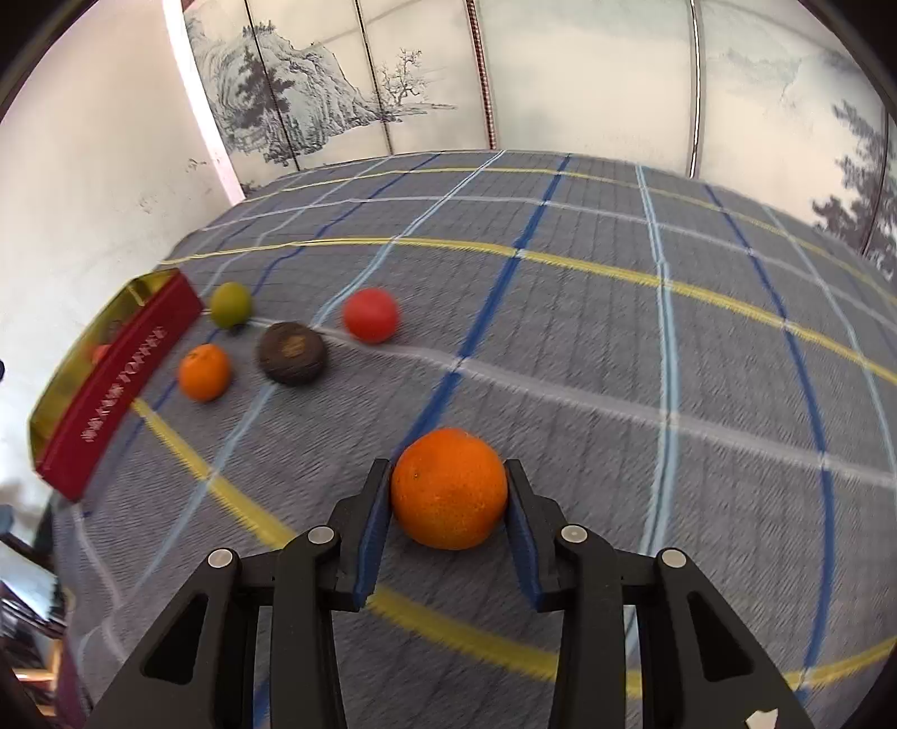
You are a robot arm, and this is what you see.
With +z pointing forward from the camera, does the green round fruit at pixel (231, 299) have the lesser z coordinate compared with the orange at pixel (449, 487)?
1) no
2) yes
1)
Which way does the orange at pixel (449, 487) slide in the picture if it's pulled away from the green round fruit at pixel (231, 299), right or left?
1) left
2) right
2)
Suppose I mirror this picture across its horizontal axis. Would the green round fruit at pixel (231, 299) then appear on the right or left?
1) left
2) right
1)
With fake shallow focus locked on the nearest part of the scene, which of the orange at pixel (449, 487) or the green round fruit at pixel (231, 299) would look crisper?
1) the orange
2) the green round fruit
1)
